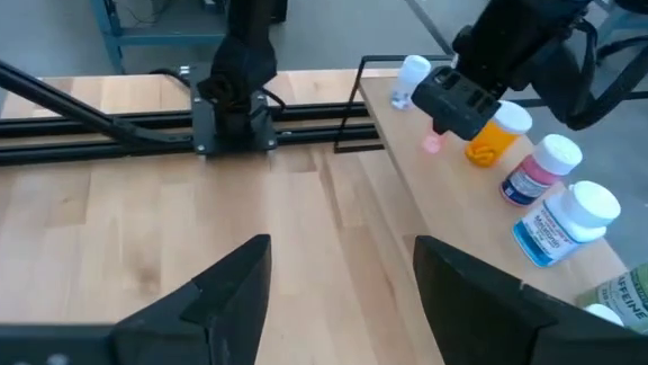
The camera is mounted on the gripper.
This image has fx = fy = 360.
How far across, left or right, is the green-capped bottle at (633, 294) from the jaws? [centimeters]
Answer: right 24.4 cm
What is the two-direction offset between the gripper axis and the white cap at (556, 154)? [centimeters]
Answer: right 22.7 cm, then down 3.2 cm
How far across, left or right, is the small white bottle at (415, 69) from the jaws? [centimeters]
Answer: right 11.9 cm
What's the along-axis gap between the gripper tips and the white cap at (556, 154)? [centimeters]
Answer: 23.8 cm
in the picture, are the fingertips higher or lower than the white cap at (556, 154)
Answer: lower
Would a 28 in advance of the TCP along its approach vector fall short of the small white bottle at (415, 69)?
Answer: no
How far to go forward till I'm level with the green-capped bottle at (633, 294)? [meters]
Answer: 0.139 m
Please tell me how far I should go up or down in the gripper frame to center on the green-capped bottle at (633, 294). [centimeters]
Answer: down 11.8 cm
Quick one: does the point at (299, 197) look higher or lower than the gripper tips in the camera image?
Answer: higher
